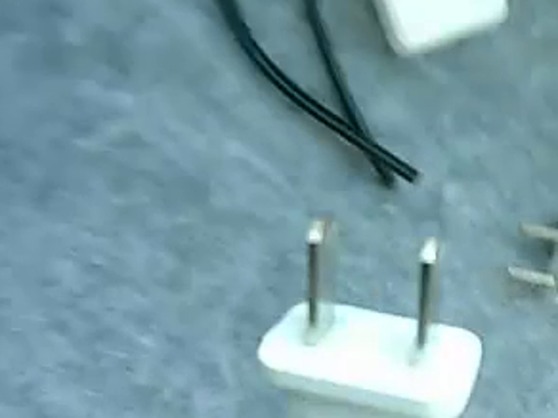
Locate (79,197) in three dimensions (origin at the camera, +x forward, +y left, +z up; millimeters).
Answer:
(245, 52, 2)

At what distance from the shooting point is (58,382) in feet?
0.824

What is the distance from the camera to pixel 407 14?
21.8cm

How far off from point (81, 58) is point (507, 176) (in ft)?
0.387

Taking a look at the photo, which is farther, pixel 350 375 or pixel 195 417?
pixel 195 417

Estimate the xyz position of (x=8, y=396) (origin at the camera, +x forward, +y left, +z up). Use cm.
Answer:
(25.2, 7.4, -5.2)

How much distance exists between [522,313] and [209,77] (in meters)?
0.110

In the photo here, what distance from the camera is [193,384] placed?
0.250 metres

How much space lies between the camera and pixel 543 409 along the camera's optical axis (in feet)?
0.813

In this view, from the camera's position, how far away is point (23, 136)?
0.801ft

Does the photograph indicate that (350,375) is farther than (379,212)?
No

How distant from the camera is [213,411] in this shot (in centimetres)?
25.1

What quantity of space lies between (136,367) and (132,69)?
0.081 meters

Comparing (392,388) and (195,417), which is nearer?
(392,388)

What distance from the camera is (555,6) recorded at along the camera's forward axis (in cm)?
23.5

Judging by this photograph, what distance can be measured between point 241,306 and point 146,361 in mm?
31

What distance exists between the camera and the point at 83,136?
0.243m

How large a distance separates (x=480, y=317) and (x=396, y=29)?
86 mm

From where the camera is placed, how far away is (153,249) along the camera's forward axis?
24.6 centimetres

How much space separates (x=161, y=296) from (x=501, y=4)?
0.395ft

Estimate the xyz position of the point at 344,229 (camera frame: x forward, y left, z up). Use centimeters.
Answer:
(24.4, -1.8, -0.6)
